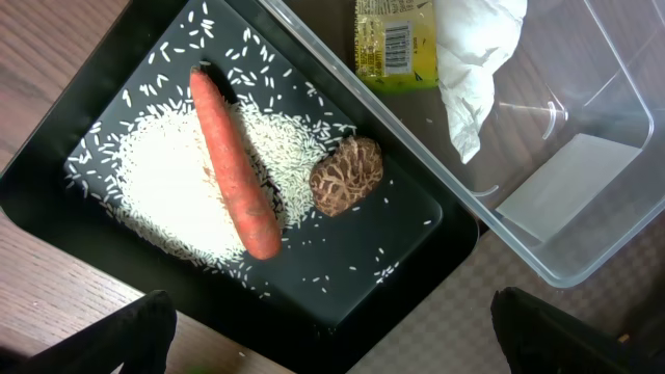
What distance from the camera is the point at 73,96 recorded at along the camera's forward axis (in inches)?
7.06

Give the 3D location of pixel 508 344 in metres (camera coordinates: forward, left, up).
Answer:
(0.089, -0.046, -0.042)

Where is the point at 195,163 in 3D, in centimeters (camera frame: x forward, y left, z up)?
(23.8, 9.8, 1.7)

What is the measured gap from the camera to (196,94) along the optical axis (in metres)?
0.206

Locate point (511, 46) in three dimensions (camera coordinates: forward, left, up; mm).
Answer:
(223, -118, 94)

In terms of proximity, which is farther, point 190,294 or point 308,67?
point 190,294

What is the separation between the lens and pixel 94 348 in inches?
2.55

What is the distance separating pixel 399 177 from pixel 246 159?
0.395 ft

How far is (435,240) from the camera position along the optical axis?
0.960 feet

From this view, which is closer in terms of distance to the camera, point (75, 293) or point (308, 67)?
point (308, 67)

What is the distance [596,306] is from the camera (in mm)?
371

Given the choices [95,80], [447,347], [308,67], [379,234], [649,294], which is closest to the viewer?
[95,80]

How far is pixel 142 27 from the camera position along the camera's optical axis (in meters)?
0.190

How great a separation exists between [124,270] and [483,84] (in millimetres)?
275

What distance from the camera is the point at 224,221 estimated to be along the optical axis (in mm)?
257

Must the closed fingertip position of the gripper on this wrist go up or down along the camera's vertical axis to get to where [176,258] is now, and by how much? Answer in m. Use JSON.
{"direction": "down", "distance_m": 0.021}

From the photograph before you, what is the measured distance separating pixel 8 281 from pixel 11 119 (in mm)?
122

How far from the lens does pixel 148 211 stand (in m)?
0.244

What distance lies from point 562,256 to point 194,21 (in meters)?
0.281

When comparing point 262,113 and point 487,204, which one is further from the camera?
point 487,204

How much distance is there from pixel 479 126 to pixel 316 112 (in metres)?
0.120

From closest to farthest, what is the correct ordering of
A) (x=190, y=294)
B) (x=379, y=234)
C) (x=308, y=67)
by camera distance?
(x=308, y=67), (x=190, y=294), (x=379, y=234)

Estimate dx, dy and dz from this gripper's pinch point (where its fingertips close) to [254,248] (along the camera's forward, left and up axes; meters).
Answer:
(0.144, 0.056, -0.010)

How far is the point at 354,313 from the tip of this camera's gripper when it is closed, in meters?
0.230

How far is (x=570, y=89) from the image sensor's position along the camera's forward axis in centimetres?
27.3

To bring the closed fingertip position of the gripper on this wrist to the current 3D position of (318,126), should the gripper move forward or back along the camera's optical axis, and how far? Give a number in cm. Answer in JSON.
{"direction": "forward", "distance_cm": 15.0}

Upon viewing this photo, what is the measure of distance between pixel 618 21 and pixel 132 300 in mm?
446
